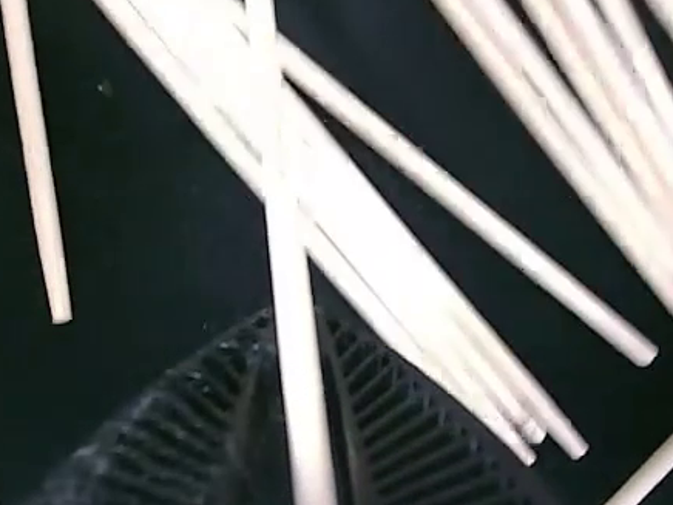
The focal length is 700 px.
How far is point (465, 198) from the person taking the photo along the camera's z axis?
0.187m

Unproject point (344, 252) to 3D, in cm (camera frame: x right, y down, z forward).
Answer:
(0.2, 0.0, 18.7)

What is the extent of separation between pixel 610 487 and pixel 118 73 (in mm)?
176

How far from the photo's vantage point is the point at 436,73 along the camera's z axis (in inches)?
7.24

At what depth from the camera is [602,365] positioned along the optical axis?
7.71 inches

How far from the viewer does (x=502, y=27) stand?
0.182 m

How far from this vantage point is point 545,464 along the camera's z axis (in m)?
0.199

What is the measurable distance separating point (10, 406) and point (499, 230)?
0.140 m

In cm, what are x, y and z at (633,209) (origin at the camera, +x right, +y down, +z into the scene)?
(8.1, -1.2, 19.0)

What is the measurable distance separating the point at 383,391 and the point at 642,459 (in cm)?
12.3

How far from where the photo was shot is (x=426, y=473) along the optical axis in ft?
0.311

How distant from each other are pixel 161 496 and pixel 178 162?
0.110 m

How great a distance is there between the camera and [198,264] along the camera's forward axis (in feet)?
0.616

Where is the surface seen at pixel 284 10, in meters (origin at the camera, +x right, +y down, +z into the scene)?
(-0.013, -0.063, 0.180)

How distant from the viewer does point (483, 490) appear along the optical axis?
92 mm

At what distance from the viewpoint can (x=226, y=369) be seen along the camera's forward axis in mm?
114

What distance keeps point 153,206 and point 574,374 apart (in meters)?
0.124

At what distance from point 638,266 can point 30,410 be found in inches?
6.69
